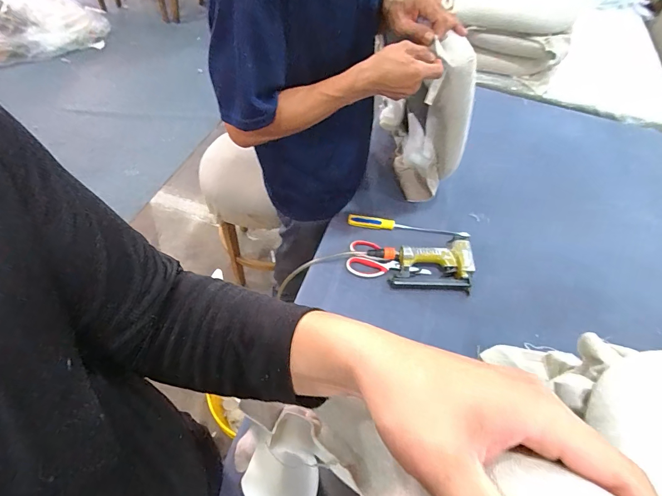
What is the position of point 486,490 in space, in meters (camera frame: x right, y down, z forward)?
(0.069, 0.108, 0.163)

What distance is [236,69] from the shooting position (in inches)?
21.94

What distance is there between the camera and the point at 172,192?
2005 mm

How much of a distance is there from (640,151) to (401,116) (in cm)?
77.7

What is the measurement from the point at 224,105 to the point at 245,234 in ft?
4.026

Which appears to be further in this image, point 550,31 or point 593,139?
point 550,31

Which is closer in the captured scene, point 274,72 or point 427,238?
point 274,72

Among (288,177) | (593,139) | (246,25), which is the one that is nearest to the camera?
(246,25)

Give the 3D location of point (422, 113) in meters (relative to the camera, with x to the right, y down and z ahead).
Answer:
(0.230, -0.338, 0.916)

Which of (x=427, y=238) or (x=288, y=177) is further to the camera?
(x=427, y=238)

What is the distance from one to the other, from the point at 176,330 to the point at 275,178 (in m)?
0.576

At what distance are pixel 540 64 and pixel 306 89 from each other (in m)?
1.166

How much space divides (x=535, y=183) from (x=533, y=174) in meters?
0.036

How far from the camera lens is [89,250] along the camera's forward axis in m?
0.257

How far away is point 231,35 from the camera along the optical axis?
52.9cm

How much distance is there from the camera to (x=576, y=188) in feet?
3.459

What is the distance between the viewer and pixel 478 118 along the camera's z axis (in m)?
1.189

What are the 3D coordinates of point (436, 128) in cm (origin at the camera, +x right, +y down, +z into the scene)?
(22.7, -25.6, 78.6)

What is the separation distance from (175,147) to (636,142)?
2.235 m

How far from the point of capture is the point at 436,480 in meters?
0.169

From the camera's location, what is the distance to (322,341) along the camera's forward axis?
9.82 inches

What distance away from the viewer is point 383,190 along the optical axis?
101.1cm

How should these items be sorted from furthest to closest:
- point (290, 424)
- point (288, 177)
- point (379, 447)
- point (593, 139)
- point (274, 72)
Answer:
1. point (593, 139)
2. point (288, 177)
3. point (274, 72)
4. point (290, 424)
5. point (379, 447)
